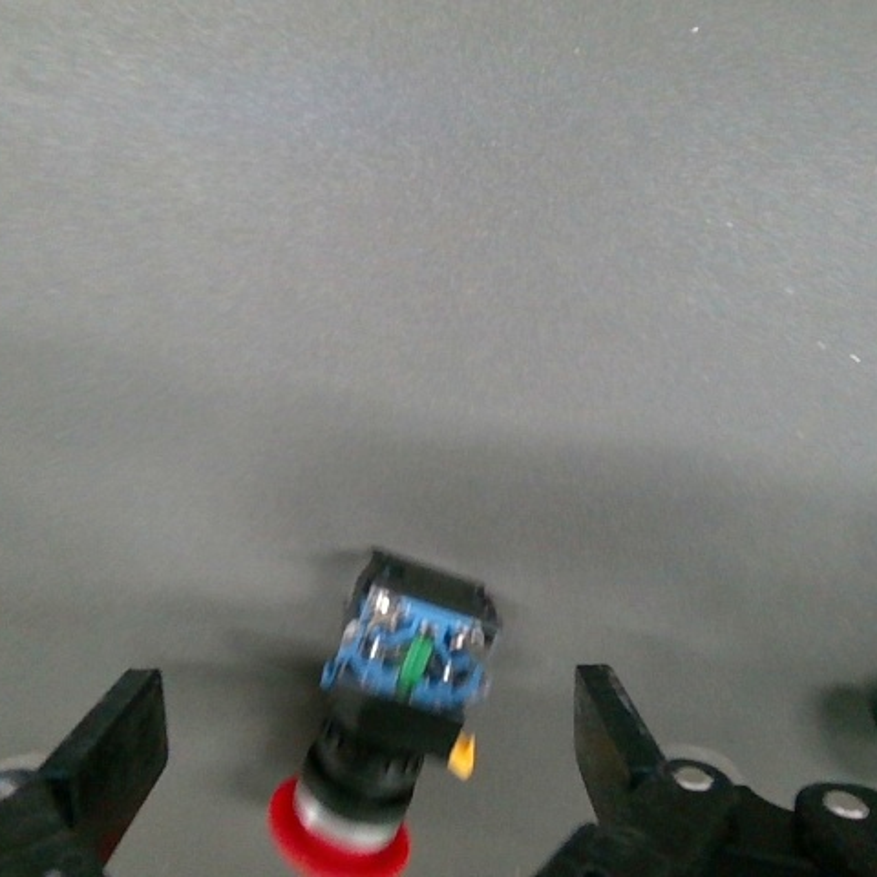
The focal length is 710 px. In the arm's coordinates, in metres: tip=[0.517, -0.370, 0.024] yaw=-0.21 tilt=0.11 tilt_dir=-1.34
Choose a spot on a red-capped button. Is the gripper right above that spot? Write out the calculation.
Red-capped button: pixel (388, 706)
Where the gripper would land: (372, 709)
Gap right in the picture ≈ 0.004 m
Gap up in the picture ≈ 0.001 m
Picture right, in the arm's axes = (cos(yaw), sin(yaw)) = (cos(-0.21), sin(-0.21)) = (0.978, -0.208)
Picture up, in the arm's axes = (-sin(yaw), cos(yaw)) = (0.208, 0.978)
Move = gap right · picture right + gap up · picture up = 0.004 · (0.978, -0.208) + 0.001 · (0.208, 0.978) = (0.004, 0.000) m
Goal = tip + move = (0.517, -0.370) + (0.004, 0.000) = (0.521, -0.370) m
Distance to move = √(0.004² + 0.000²) = 0.004 m
Lined up (within 0.02 m)? 0.004 < 0.02, so yes
